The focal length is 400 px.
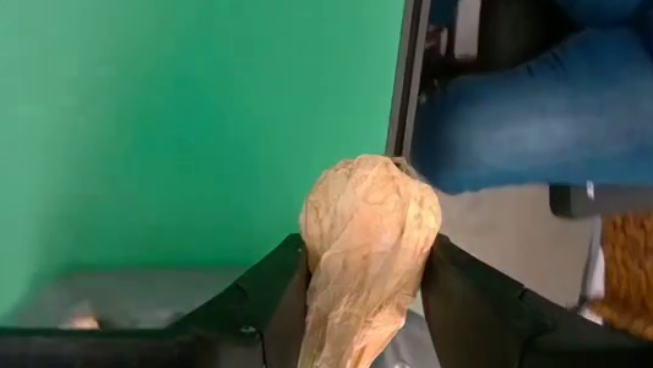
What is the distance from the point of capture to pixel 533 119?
1.602 feet

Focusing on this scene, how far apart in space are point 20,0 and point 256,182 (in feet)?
0.508

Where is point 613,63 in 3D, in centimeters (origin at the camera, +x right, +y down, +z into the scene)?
(36.9, -15.5, 51.5)

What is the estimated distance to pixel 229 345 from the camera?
1.58 inches

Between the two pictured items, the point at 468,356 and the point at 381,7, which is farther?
the point at 381,7

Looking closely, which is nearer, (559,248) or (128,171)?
(128,171)

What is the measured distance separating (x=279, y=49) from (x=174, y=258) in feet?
0.487

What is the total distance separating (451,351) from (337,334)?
0.098 feet

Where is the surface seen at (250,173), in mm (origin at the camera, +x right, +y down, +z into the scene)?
(-50, -7, 261)

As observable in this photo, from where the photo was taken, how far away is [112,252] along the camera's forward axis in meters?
0.230

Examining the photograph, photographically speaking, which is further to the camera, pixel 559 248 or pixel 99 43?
pixel 559 248

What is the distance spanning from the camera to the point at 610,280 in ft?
5.232

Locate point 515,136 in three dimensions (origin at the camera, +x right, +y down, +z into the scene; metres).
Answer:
(0.231, -0.058, 0.491)

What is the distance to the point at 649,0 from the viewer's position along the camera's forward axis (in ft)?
1.678

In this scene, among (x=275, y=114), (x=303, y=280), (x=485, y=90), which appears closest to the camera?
(x=303, y=280)

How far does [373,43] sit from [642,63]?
1.435 ft

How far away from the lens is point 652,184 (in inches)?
22.57

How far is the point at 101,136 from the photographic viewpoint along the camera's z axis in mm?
214

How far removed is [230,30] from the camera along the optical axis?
9.20 inches

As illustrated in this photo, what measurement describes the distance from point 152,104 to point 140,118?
0.010m

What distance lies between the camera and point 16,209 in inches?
7.99

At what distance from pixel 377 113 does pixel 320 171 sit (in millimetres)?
62

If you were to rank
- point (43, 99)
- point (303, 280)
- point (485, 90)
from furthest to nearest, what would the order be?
point (485, 90) → point (43, 99) → point (303, 280)
